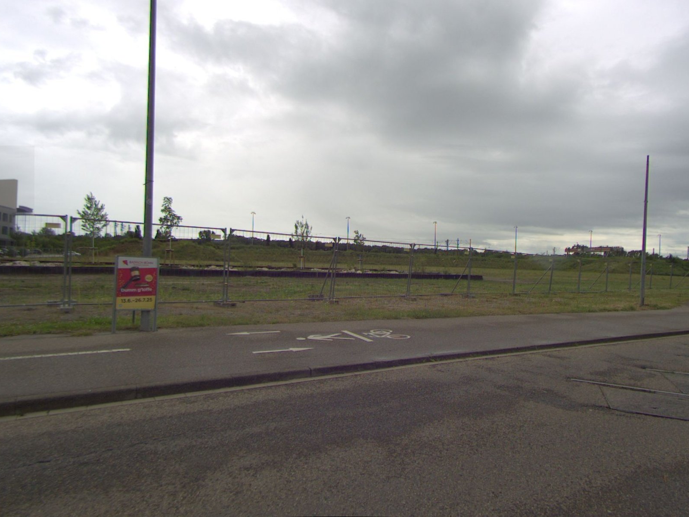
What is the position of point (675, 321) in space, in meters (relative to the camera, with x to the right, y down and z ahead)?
(8.77, 1.61, 11.27)

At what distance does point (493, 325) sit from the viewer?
9456 mm

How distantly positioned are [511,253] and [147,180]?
16.6m

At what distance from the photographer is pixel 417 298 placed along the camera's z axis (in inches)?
595

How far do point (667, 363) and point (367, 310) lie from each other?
19.8 feet

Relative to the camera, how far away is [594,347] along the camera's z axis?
7758mm

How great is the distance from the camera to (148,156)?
7.25 m

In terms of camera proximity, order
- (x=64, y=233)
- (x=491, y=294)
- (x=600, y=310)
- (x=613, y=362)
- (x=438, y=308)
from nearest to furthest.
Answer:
(x=613, y=362), (x=64, y=233), (x=438, y=308), (x=600, y=310), (x=491, y=294)

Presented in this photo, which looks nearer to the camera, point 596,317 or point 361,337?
point 361,337

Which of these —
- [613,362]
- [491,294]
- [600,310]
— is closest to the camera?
[613,362]

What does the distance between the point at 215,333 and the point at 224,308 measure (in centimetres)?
312

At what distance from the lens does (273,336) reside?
7397 mm

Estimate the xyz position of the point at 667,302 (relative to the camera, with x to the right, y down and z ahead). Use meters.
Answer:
(12.80, 1.67, 16.87)

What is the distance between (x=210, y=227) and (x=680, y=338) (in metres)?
11.1

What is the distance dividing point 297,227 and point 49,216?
3561cm

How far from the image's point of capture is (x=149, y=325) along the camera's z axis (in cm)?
772

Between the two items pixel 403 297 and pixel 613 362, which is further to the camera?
pixel 403 297

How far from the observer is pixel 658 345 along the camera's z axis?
27.1ft

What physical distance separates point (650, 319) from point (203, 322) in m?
11.6

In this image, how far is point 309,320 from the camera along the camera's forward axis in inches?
358

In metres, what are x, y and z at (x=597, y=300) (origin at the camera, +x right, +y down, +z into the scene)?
(9.95, 1.59, 16.75)

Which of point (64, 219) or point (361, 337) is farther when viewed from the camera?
point (64, 219)

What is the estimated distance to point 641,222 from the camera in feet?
51.8
